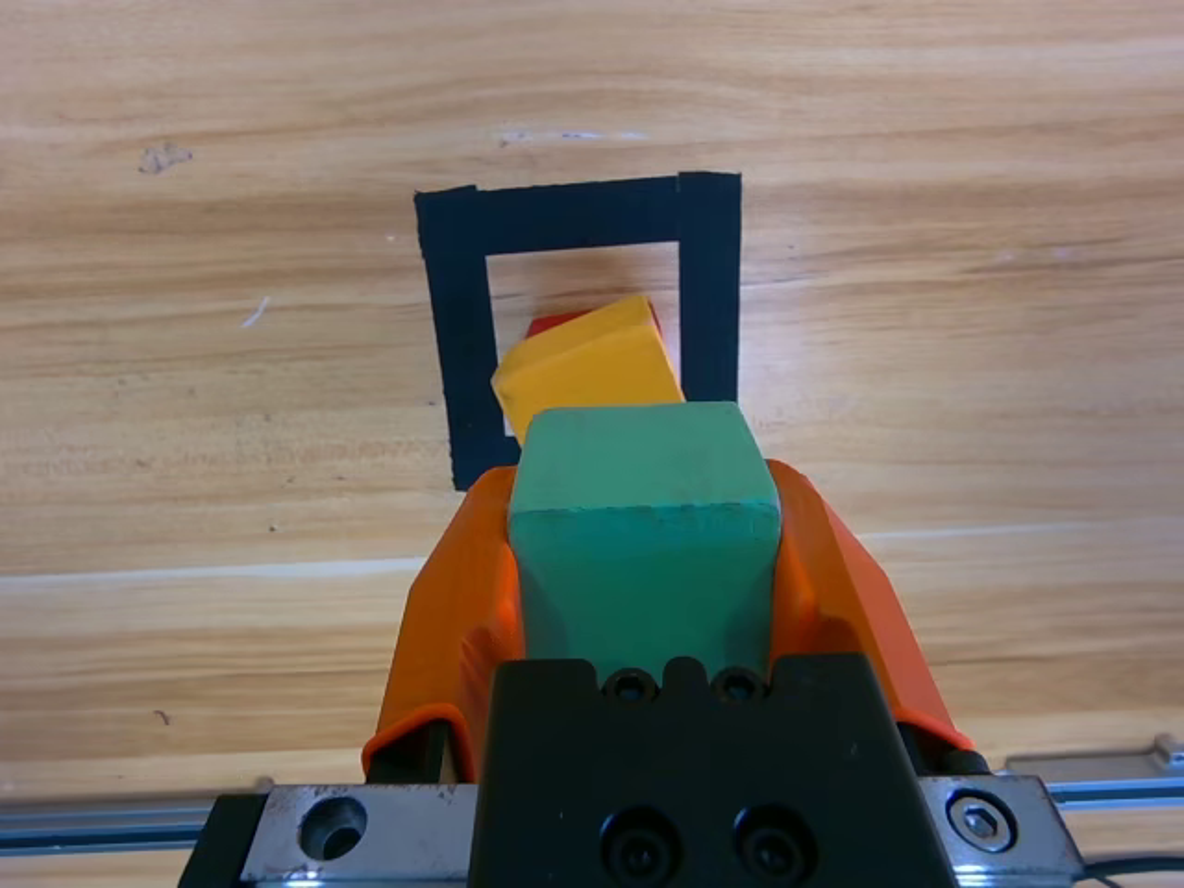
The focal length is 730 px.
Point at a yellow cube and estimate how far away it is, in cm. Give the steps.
Pixel: (605, 359)
Edge pixels: (502, 406), (663, 346)
Apparent span = sqrt((663 - 502)**2 + (406 - 346)**2) = 172 px
True span ~ 4.0 cm
Depth = focal length * true span / apparent span = 730 * 4.0 / 172 = 17.0 cm
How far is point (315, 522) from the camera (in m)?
0.271
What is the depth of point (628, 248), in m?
0.234
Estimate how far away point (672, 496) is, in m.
0.107
